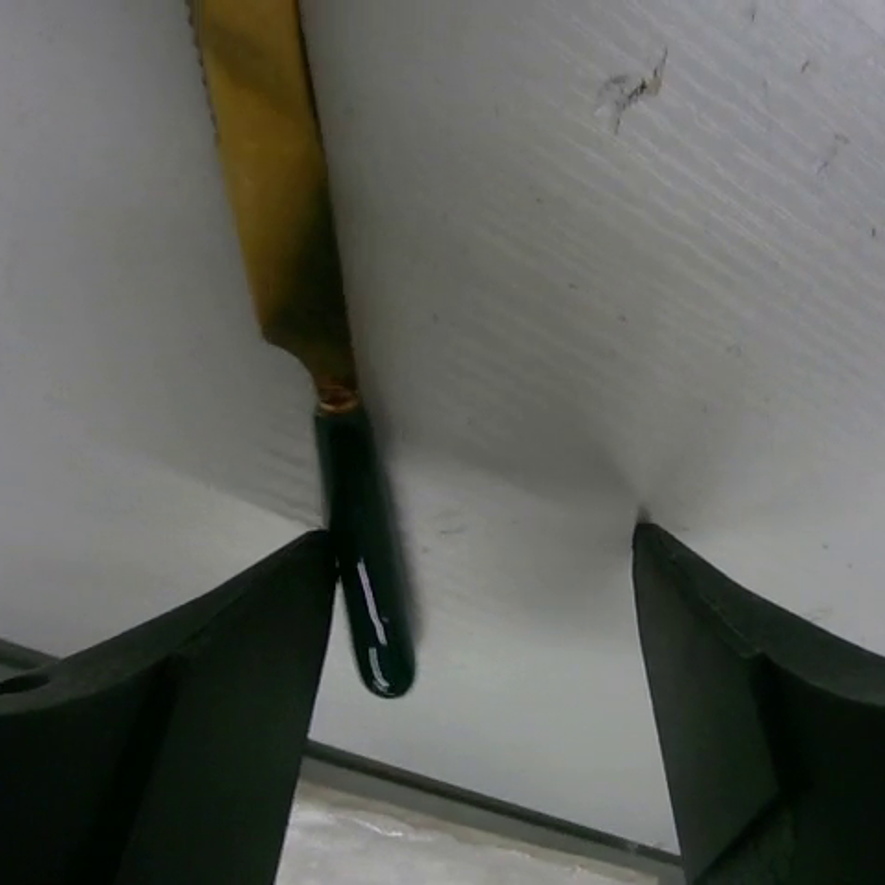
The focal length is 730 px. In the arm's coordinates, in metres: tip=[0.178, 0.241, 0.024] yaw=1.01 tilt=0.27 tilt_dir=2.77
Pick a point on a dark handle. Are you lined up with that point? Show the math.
Dark handle: at (362, 581)
Spot straight below the gripper: (483, 540)
Gap right in the image ≈ -0.025 m
Gap up in the image ≈ -0.006 m
Image right, in the arm's axes = (cos(yaw), sin(yaw)) = (cos(1.01), sin(1.01)) = (0.532, 0.847)
Image up, in the arm's axes = (-sin(yaw), cos(yaw)) = (-0.847, 0.532)
Move = gap right · image right + gap up · image up = -0.025 · (0.532, 0.847) + (-0.006) · (-0.847, 0.532) = (-0.008, -0.024) m
Goal = tip + move = (0.178, 0.241) + (-0.008, -0.024) = (0.170, 0.217) m
Length of the move = √((-0.008)² + (-0.024)²) = 0.025 m
Lined up (within 0.02 m)? 0.025 ≥ 0.02, so no
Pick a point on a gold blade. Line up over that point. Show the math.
Gold blade: at (275, 185)
Spot straight below the gripper: (483, 540)
Gap right in the image ≈ -0.026 m
Gap up in the image ≈ 0.073 m
Image right, in the arm's axes = (cos(yaw), sin(yaw)) = (cos(1.01), sin(1.01)) = (0.532, 0.847)
Image up, in the arm's axes = (-sin(yaw), cos(yaw)) = (-0.847, 0.532)
Move = gap right · image right + gap up · image up = -0.026 · (0.532, 0.847) + 0.073 · (-0.847, 0.532) = (-0.076, 0.017) m
Goal = tip + move = (0.178, 0.241) + (-0.076, 0.017) = (0.102, 0.258) m
Length of the move = √((-0.076)² + 0.017²) = 0.078 m
Lined up before moving (within 0.02 m)? 0.078 ≥ 0.02, so no
